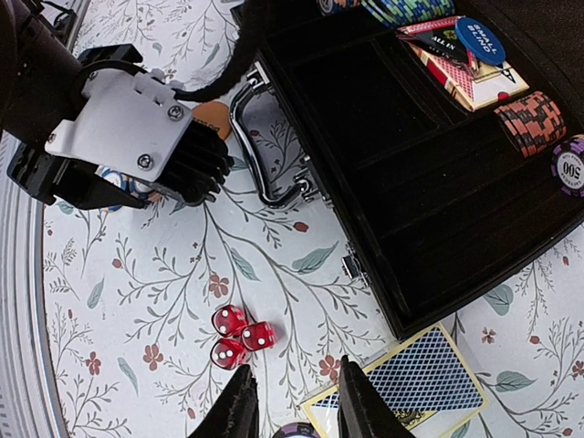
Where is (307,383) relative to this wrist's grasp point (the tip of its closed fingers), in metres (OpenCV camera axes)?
(0.007, 0.049, 0.077)

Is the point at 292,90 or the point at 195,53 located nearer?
the point at 292,90

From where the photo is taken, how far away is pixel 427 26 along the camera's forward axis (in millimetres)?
201

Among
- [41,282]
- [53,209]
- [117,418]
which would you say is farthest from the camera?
[53,209]

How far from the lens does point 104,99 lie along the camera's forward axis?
120 millimetres

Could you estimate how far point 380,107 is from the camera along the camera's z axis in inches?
8.39

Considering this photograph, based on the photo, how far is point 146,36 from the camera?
1.007 ft

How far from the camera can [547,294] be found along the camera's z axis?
0.158 metres

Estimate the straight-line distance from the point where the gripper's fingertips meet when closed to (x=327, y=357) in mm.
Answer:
89

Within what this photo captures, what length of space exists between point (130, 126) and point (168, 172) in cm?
2.7

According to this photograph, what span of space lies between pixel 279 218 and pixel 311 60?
12.2 centimetres

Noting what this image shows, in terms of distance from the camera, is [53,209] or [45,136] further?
[53,209]

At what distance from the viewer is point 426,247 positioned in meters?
0.175

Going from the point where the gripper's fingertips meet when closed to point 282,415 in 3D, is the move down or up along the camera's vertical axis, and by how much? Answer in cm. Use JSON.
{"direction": "down", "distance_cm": 7.1}

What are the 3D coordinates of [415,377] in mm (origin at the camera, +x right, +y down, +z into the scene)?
(66, 87, 145)

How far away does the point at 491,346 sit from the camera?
157 mm

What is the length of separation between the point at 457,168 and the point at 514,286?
8.8 cm

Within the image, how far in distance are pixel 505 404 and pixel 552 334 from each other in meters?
0.057

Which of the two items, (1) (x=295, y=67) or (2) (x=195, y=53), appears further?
(2) (x=195, y=53)

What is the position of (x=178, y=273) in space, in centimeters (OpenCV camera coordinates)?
(-8.1, 3.9, 20.6)

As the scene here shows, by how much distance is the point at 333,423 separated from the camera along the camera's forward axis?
14.3cm

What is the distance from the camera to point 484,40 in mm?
184

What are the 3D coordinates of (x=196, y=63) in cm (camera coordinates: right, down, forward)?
(-9.4, -15.0, 26.9)

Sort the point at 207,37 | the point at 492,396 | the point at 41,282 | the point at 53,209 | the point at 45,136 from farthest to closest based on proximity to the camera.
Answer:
the point at 207,37, the point at 53,209, the point at 41,282, the point at 492,396, the point at 45,136

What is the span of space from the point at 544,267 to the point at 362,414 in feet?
0.606

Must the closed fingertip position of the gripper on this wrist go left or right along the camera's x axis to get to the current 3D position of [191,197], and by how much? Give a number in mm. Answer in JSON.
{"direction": "left", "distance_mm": 46}

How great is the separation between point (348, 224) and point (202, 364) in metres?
0.130
